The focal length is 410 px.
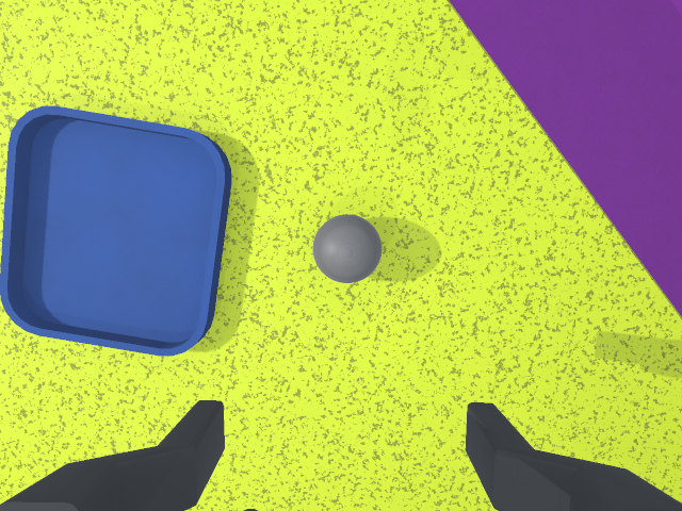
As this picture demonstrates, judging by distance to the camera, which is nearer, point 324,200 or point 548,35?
point 324,200

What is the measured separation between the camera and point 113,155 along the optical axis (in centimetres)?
27.6

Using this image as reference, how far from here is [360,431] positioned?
30.1 cm

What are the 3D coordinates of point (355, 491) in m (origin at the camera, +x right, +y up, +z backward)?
(0.011, -0.177, -0.307)

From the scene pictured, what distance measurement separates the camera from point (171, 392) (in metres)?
0.299

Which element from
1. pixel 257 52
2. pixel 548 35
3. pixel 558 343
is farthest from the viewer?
pixel 548 35

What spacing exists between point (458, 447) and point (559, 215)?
7.13 inches

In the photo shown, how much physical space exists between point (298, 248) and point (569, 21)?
3.374ft

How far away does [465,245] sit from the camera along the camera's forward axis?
11.11 inches

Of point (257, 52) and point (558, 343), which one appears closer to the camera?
point (257, 52)

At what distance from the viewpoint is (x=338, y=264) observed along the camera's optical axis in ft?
0.796

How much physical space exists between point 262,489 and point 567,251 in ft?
0.920

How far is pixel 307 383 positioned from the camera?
297 mm

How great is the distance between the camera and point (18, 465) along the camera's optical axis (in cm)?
30.9

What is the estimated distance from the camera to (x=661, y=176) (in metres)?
0.995

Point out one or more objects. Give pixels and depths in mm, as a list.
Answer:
- ball (347, 248): 240 mm
- tray (113, 230): 282 mm

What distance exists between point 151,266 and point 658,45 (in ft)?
3.971

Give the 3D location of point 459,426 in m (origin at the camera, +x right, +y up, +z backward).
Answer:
(0.087, -0.125, -0.299)
